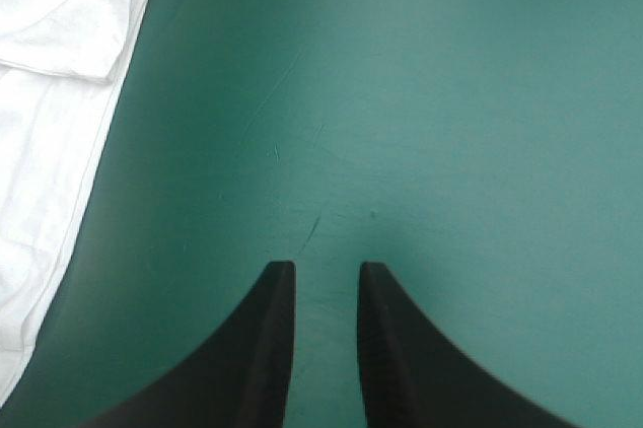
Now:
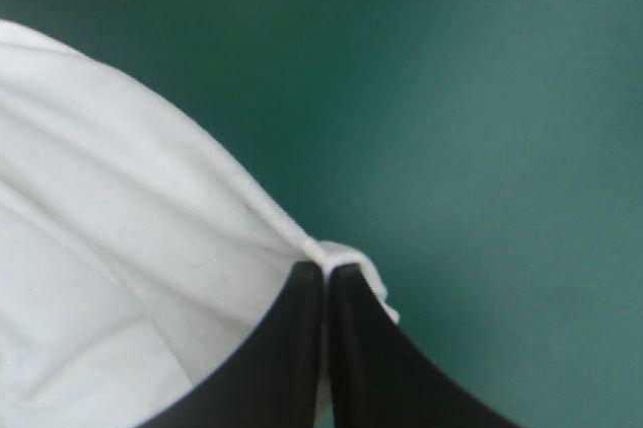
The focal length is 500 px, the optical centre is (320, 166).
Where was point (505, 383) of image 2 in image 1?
[305, 63]
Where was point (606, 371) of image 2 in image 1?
[370, 32]
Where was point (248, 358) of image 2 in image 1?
on the gripper
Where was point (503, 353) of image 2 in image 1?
[299, 43]
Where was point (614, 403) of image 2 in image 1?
[379, 51]
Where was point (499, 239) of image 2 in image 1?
out of view
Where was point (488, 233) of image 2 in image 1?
out of view
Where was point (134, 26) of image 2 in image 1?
out of view
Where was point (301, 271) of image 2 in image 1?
on the gripper
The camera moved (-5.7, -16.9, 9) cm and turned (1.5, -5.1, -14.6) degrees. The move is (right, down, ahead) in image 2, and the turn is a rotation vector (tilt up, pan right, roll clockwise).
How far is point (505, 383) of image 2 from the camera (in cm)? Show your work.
In image 1: (305, 63)
Lens distortion: small
With the camera's turn undone = (305, 63) rotated by (-1.5, 5.1, 14.6) degrees = (374, 81)
Parallax in y = 81 − 383 = -302 px
Pixels from centre = 81 − 166 = -85 px
Depth = (focal length × move down − pixels from centre × move ahead) / parallax = (500 × (-16.9) − (-85) × 9) / (-302) = (-8450 − (-765)) / (-302) = -7685 / (-302) = 25.4 cm
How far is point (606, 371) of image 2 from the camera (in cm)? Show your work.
In image 1: (370, 32)
Lens distortion: small
With the camera's turn undone = (370, 32) rotated by (-1.5, 5.1, 14.6) degrees = (446, 67)
Parallax in y = 67 − 371 = -304 px
Pixels from centre = 67 − 166 = -99 px
Depth = (focal length × move down − pixels from centre × move ahead) / parallax = (500 × (-16.9) − (-99) × 9) / (-304) = (-8450 − (-891)) / (-304) = -7559 / (-304) = 24.9 cm
